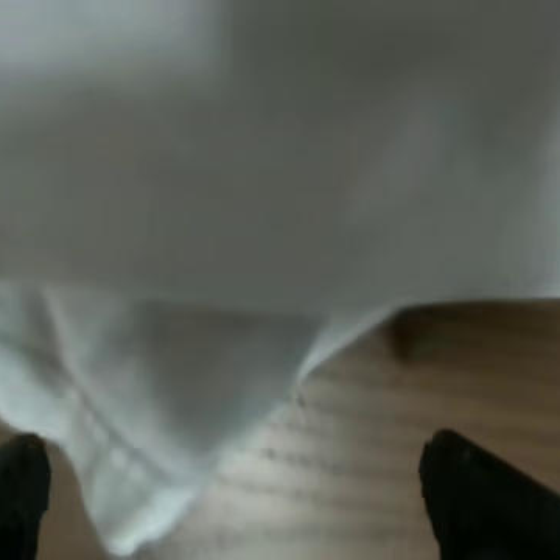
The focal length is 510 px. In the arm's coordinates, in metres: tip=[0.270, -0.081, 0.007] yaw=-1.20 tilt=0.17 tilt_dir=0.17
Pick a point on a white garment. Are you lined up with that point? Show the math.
White garment: at (97, 201)
Spot straight below the gripper: (229, 414)
Gap right in the image ≈ -0.026 m
Gap up in the image ≈ 0.047 m
Image right, in the arm's axes = (cos(yaw), sin(yaw)) = (cos(-1.20), sin(-1.20)) = (0.362, -0.932)
Image up, in the arm's axes = (-sin(yaw), cos(yaw)) = (0.932, 0.362)
Move = gap right × image right + gap up × image up = -0.026 × (0.362, -0.932) + 0.047 × (0.932, 0.362) = (0.034, 0.041) m
Target = tip + move = (0.270, -0.081) + (0.034, 0.041) = (0.304, -0.040) m
Length of the move = √(0.034² + 0.041²) = 0.053 m
Lined up (within 0.02 m)? 0.053 ≥ 0.02, so no
